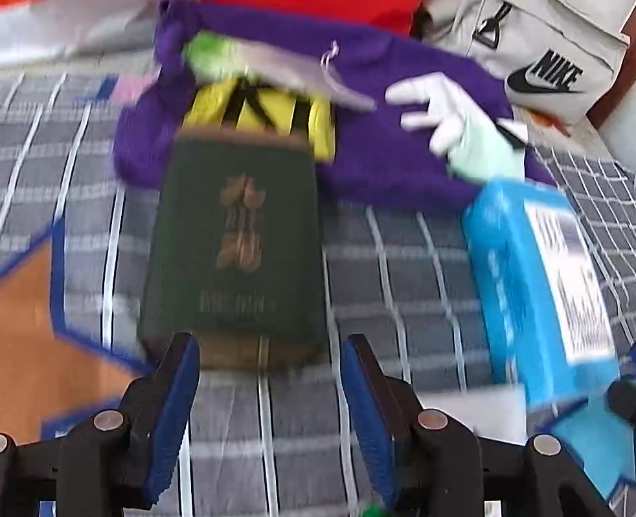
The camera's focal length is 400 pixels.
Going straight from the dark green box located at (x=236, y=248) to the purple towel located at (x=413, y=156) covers 19.8 cm.
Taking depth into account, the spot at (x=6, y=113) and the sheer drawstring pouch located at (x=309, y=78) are 25.0 cm apart.
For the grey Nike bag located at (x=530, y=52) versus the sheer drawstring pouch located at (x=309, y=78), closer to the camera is the sheer drawstring pouch.
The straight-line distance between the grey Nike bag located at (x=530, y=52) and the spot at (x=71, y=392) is 53.7 cm.
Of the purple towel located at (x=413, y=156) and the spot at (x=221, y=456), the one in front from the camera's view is the spot at (x=221, y=456).
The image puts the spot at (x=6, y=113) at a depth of 23.2 cm.
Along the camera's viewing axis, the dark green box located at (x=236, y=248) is 16.9 cm out.
